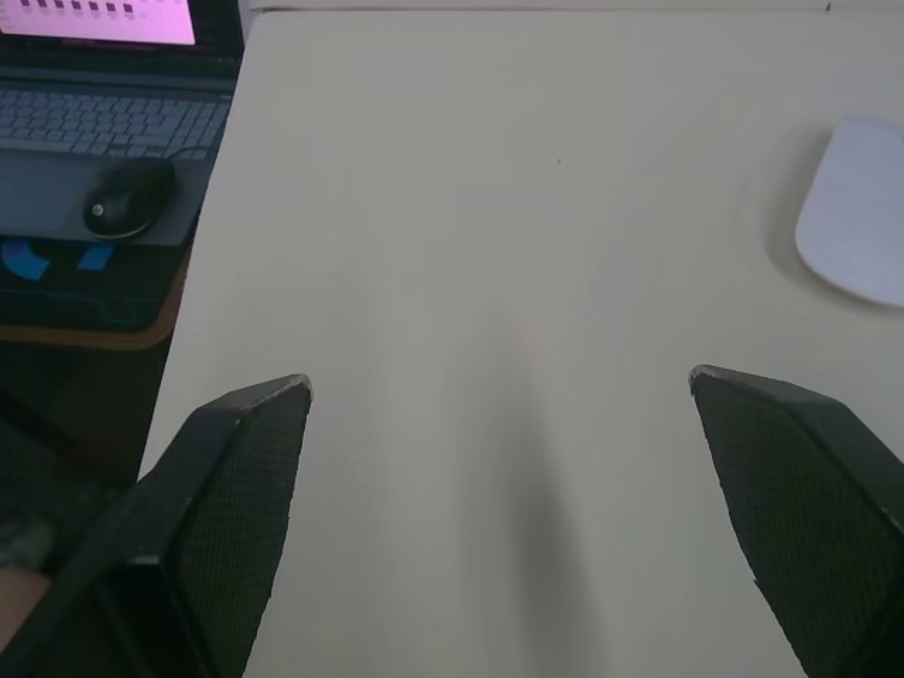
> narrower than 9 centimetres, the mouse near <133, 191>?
Yes.
